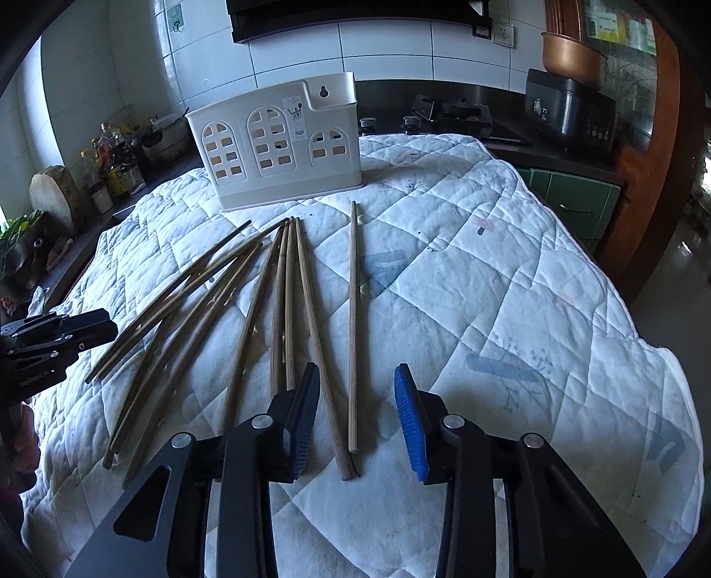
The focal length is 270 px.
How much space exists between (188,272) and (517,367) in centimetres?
28.0

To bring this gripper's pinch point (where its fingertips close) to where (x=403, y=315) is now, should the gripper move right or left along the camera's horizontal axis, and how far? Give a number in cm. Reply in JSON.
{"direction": "right", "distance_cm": 3.2}

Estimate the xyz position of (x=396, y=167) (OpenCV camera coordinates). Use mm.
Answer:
(59, -188, 345)

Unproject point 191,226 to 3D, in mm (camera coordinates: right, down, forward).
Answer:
(-215, -102, 306)

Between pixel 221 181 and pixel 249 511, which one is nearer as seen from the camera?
pixel 249 511

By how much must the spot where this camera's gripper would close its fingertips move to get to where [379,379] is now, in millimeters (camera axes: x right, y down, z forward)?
(13, 7, 23)

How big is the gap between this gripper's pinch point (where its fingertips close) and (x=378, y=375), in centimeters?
2.8

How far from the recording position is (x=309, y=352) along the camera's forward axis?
0.552ft

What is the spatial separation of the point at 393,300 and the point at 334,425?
3.71 inches

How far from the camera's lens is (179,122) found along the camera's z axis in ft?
2.268

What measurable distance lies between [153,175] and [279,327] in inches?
38.30

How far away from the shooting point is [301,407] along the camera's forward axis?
0.277ft

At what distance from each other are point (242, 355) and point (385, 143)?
1.403 feet

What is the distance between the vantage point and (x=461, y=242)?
22.4 cm

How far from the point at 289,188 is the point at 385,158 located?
16.7 centimetres

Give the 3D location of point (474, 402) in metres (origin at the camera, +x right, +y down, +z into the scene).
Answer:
(0.067, 0.055, 0.135)

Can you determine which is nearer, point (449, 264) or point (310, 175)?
point (449, 264)

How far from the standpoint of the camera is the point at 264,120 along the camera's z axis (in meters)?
0.231

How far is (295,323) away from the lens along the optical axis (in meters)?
0.184

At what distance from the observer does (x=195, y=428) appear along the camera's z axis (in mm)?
136

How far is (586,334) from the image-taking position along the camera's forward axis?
0.147m

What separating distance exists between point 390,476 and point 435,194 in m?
0.280

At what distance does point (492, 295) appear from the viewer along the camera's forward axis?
18.3 cm

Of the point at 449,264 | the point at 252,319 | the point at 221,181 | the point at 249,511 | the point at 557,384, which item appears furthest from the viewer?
the point at 221,181

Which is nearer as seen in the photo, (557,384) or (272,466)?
(272,466)

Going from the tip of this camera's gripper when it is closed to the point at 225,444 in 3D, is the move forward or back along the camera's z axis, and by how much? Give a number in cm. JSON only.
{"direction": "back", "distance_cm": 6.4}

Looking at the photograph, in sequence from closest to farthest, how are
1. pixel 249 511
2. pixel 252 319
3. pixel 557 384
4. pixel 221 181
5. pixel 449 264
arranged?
pixel 249 511 < pixel 557 384 < pixel 252 319 < pixel 449 264 < pixel 221 181
